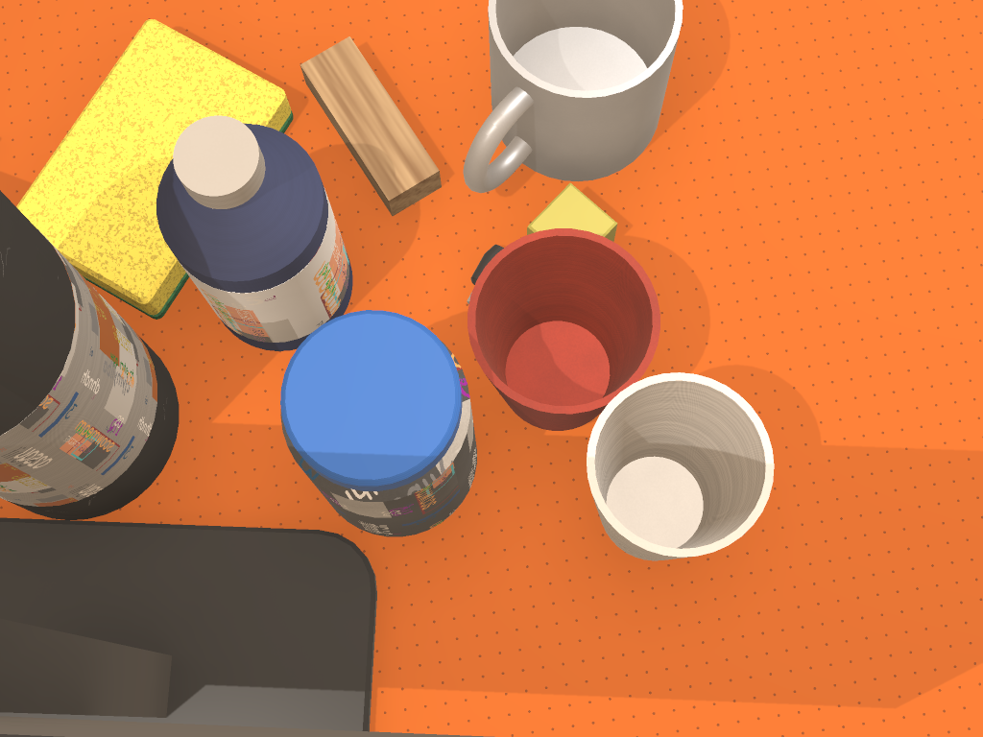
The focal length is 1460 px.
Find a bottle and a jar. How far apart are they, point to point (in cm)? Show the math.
Bottle: pixel (254, 231), depth ≈ 52.8 cm
Jar: pixel (381, 421), depth ≈ 50.8 cm
Gap in the image plane ≈ 8.3 cm
Depth gap = 52.8 - 50.8 = 2.0 cm
Total distance = sqrt(gap in the image plane^2 + depth gap^2) = sqrt(8.3^2 + 2.0^2) = 8.5 cm
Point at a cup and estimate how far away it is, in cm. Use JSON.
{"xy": [679, 466], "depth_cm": 62.3}
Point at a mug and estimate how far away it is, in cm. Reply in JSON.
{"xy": [573, 61], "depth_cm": 66.9}
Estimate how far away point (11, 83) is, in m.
0.68
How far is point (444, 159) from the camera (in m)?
0.66
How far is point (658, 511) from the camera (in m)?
0.62
